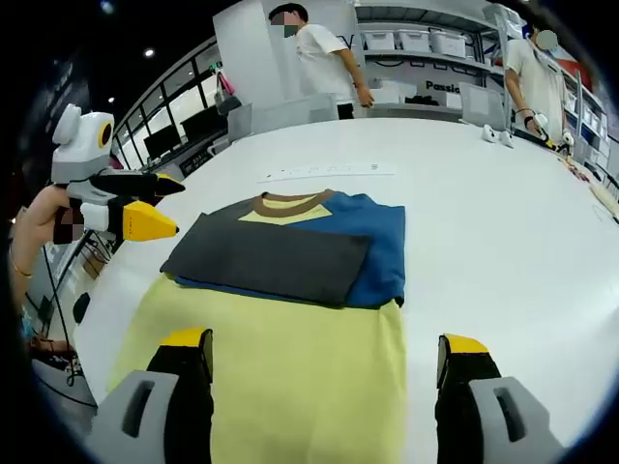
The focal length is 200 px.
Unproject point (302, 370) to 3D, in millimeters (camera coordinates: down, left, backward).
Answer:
(103, 15, -140)

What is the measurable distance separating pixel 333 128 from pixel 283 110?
41.9cm

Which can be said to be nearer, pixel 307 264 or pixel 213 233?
pixel 307 264

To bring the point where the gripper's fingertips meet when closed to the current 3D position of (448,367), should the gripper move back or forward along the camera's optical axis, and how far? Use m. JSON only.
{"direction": "back", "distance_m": 0.062}

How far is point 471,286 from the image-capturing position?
0.522 feet

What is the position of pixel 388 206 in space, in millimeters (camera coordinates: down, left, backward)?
(-50, -93, -270)

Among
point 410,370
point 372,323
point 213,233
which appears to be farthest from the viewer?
point 213,233

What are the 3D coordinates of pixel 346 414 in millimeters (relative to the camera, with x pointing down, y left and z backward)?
(125, -18, -108)

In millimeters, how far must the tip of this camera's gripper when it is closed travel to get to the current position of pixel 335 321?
43

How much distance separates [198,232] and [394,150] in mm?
455

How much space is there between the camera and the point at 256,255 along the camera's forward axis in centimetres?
24.0

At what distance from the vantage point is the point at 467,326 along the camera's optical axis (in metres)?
0.134

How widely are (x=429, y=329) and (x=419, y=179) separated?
0.265m

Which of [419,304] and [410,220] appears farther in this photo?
[410,220]

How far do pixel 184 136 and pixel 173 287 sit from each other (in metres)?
4.130

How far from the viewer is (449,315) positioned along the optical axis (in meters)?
0.146

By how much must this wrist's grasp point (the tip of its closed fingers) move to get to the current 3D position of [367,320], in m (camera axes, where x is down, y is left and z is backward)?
(0.012, -0.028, -0.036)

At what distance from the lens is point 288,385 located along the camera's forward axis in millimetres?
131

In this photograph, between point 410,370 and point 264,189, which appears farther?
point 264,189

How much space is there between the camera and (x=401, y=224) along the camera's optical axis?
23.2 centimetres

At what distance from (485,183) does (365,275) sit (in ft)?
1.031

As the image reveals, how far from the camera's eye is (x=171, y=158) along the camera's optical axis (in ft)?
5.446

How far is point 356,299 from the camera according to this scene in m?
0.179

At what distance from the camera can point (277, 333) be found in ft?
0.550

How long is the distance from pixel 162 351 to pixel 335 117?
1.095m

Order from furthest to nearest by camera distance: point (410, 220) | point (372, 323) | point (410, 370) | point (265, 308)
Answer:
1. point (410, 220)
2. point (265, 308)
3. point (372, 323)
4. point (410, 370)

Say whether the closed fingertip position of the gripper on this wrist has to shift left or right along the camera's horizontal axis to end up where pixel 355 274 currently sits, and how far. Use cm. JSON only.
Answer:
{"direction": "right", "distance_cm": 2.2}
